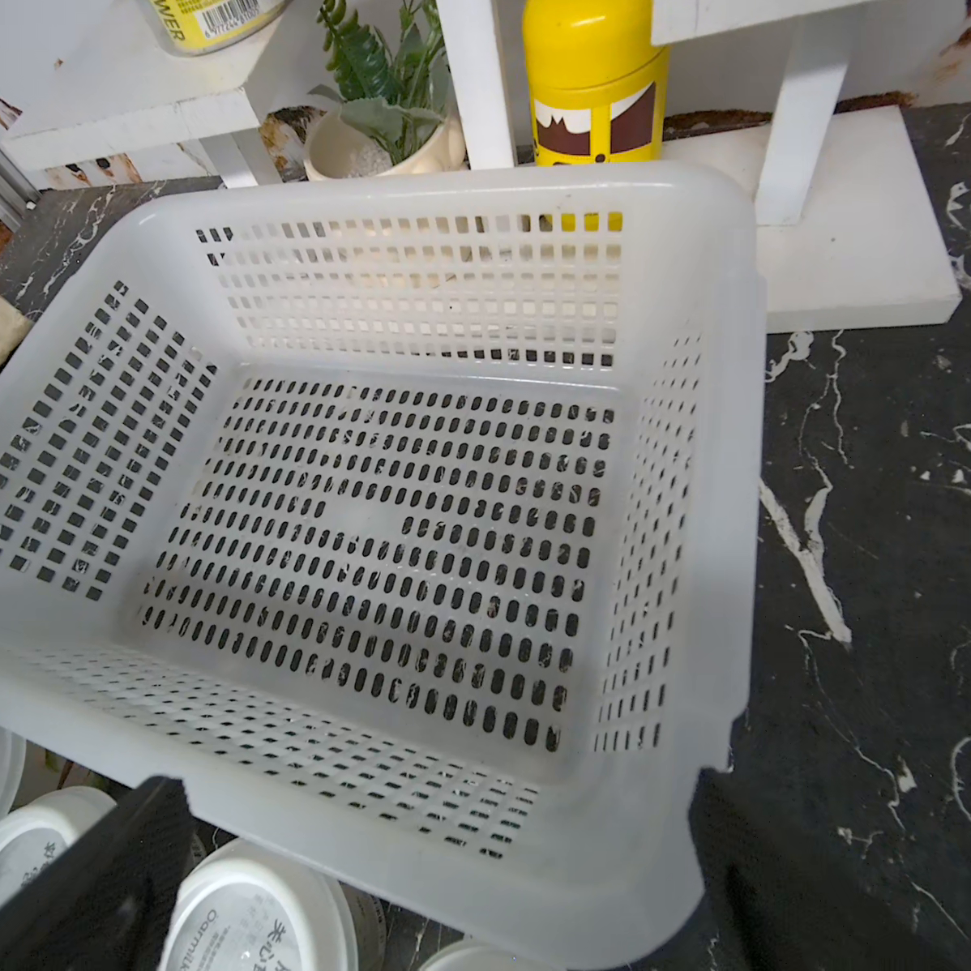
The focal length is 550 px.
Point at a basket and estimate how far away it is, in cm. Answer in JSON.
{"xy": [729, 503], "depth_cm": 16.1}
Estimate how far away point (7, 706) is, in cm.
19.6
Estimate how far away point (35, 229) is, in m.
0.60
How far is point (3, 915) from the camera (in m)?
0.06
